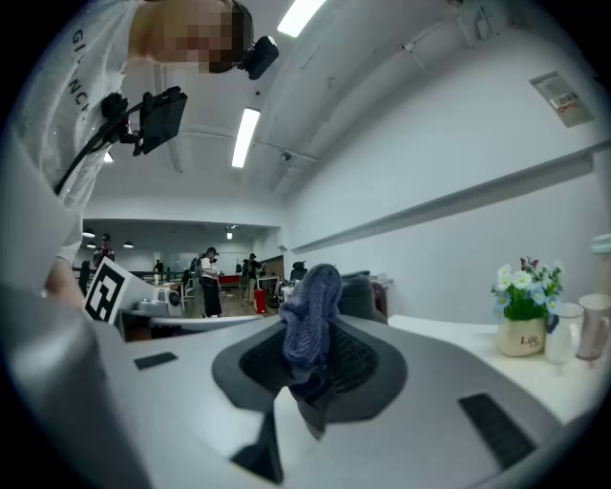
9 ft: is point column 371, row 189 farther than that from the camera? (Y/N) N.
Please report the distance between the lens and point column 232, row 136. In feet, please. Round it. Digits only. 7
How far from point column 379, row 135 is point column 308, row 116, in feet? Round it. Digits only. 4
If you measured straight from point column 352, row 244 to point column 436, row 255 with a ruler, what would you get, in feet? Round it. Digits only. 4
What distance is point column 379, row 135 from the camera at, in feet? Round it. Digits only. 5
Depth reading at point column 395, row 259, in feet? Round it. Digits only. 5
